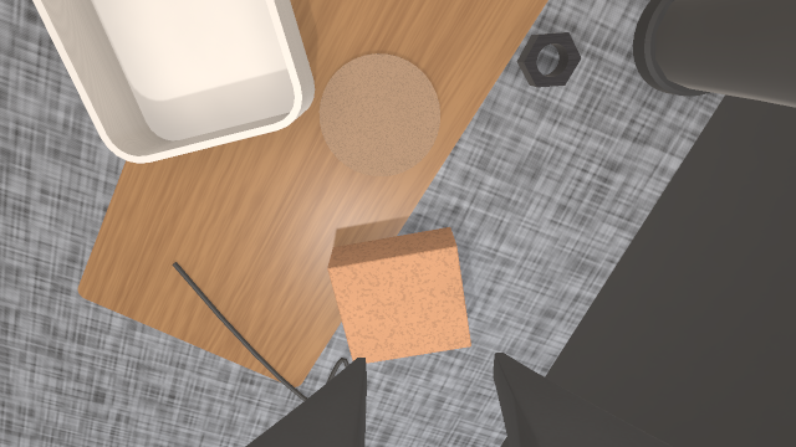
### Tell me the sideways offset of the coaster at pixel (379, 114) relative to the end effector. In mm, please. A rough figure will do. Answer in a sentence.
The lateral move that lines the hand up with the coaster is 18 millimetres to the left.

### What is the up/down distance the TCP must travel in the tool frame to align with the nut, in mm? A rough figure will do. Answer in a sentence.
In the gripper's frame, the nut sits relative to its pointing line, up or down, at 65 millimetres up.

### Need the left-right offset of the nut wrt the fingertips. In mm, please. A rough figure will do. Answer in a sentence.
Laterally, the nut lies away from the gripper tips by 127 millimetres to the right.

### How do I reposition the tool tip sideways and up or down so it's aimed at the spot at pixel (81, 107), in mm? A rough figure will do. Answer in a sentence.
Pointing the fingers straight at the spot at pixel (81, 107) calls for a shift of 264 millimetres to the left and 28 millimetres up.

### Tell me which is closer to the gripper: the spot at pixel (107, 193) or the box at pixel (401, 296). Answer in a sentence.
Of the box and the spot at pixel (107, 193), the fingertips are closer to the box.

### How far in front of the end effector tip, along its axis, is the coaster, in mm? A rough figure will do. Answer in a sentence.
In the pointing direction, the distance still to close between the jaws and the coaster is 269 millimetres.

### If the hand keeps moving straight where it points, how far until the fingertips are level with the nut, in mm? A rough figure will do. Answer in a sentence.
In the pointing direction, the distance still to close between the jaws and the nut is 264 millimetres.

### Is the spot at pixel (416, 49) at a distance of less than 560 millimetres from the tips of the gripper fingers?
yes

